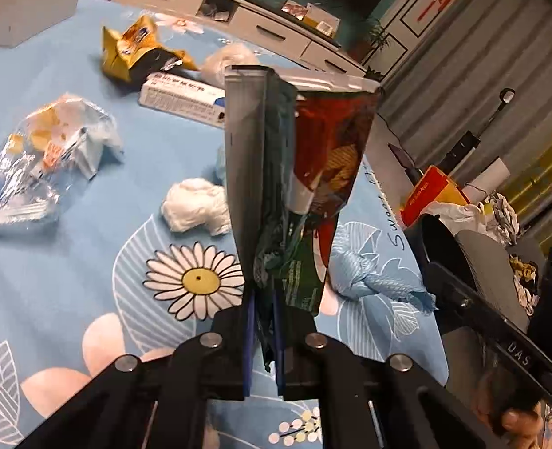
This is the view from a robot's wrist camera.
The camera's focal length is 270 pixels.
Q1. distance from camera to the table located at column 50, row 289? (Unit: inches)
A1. The table located at column 50, row 289 lies at roughly 4.5 in from the camera.

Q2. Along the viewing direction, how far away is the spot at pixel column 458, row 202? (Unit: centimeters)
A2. The range from the camera to the spot at pixel column 458, row 202 is 117.9 cm.

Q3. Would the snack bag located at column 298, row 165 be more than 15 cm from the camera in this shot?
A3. No.

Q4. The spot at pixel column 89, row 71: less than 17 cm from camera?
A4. No.

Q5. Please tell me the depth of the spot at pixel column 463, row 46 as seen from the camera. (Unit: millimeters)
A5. The distance between the lens and the spot at pixel column 463, row 46 is 1639 mm.

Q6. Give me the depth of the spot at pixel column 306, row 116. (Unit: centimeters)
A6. Seen from the camera, the spot at pixel column 306, row 116 lies at a depth of 6.2 cm.

